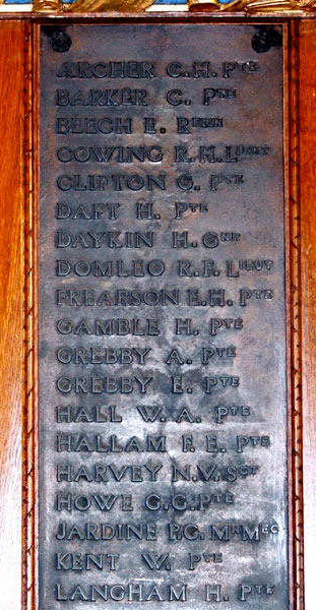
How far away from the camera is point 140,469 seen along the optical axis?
14.3 feet

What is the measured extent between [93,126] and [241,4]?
0.73 meters

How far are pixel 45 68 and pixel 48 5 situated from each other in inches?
9.2

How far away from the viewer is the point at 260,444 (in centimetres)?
435

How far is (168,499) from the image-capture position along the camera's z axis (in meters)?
4.34

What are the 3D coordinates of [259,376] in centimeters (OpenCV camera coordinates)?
(38, 27, 438)

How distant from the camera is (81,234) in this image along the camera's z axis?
14.6ft

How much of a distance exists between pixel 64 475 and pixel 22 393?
34cm

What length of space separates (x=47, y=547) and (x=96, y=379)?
2.10ft

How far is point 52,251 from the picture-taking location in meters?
4.46

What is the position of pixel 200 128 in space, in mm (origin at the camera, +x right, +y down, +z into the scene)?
(163, -672, 4507)

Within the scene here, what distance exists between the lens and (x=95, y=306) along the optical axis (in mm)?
4434

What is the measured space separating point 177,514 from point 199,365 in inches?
21.9

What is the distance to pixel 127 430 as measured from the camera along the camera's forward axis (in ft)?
14.3

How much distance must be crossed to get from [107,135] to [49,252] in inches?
19.7

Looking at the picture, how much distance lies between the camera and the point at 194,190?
4481 mm

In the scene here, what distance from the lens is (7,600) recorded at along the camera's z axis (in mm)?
4298

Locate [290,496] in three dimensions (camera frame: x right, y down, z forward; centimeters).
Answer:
(48, 70, 432)
